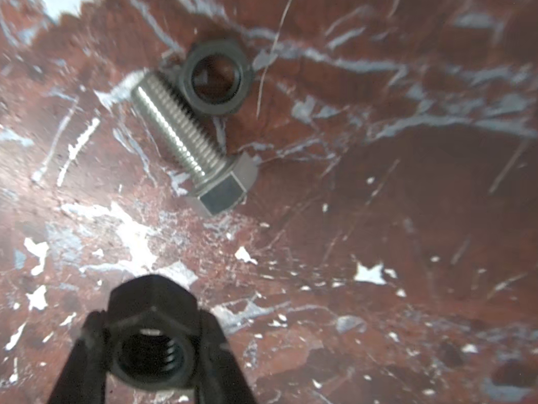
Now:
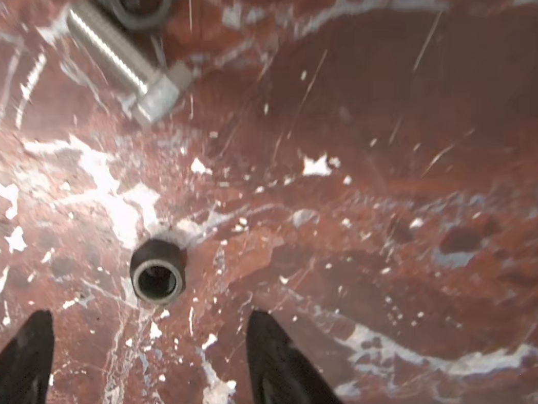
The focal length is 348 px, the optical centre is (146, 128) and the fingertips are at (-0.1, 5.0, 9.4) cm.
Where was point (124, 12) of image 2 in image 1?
[194, 94]
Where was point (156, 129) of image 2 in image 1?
[209, 214]
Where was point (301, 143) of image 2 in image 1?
[356, 247]
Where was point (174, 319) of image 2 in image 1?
out of view
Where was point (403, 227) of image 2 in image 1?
[455, 351]
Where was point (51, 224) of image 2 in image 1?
[77, 288]
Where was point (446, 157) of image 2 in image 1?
[512, 286]
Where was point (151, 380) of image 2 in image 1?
out of view
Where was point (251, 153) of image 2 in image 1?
[302, 250]
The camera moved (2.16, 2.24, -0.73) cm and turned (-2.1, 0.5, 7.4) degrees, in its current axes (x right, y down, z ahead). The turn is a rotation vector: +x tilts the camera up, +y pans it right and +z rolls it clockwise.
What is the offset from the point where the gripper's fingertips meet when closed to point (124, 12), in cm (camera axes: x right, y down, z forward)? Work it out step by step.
In image 1: (194, 94)
Lens distortion: small, but non-square pixels can throw off triangulation
Estimated depth: about 12.5 cm
Right of the camera: about -0.8 cm
Down from the camera: about -3.9 cm
Offset = (right, down, depth) - fingertips = (-0.8, -3.9, 12.5) - (-0.1, 5.0, 9.4) = (-0.7, -8.9, 3.1) cm
Would closing now pinch that exact spot? no
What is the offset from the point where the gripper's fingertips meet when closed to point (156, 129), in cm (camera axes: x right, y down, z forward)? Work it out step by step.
In image 1: (209, 214)
Lens distortion: small, but non-square pixels can throw off triangulation
Estimated depth: about 15.0 cm
Right of the camera = (x - centre x) * depth / focal length = (156 - 146) * 15.0 / 348 = 0.4 cm
Down from the camera = (y - centre y) * depth / focal length = (129 - 128) * 15.0 / 348 = 0.0 cm
Offset = (right, down, depth) - fingertips = (0.4, 0.0, 15.0) - (-0.1, 5.0, 9.4) = (0.5, -5.0, 5.6) cm
Would closing now pinch that exact spot? no
